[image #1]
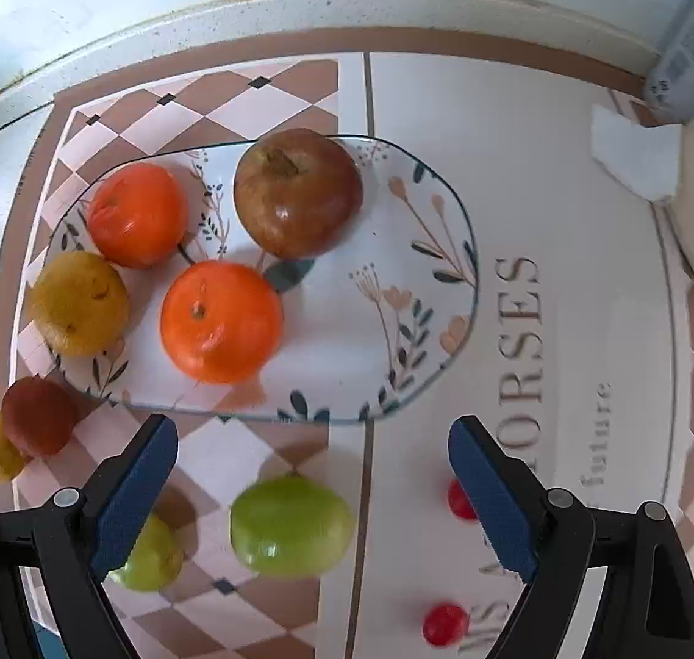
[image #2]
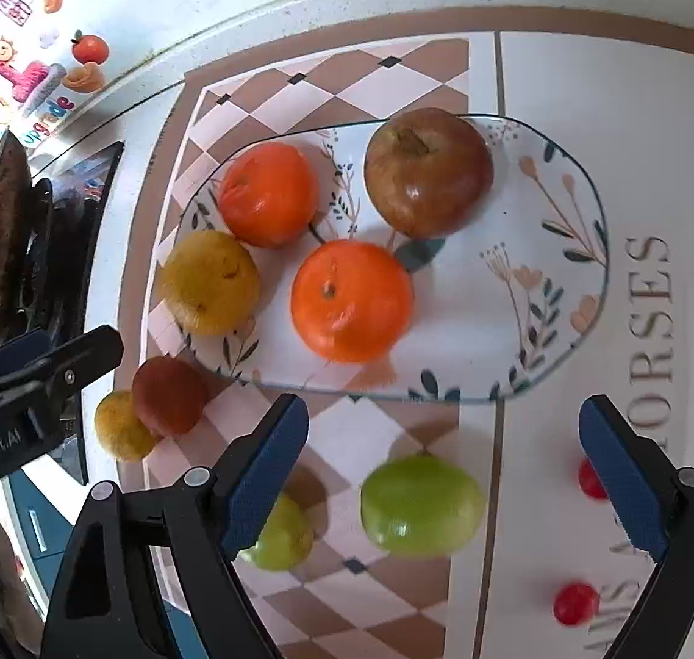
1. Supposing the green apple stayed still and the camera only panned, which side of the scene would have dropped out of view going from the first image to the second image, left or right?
right
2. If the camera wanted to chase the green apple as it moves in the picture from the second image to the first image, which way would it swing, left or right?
left
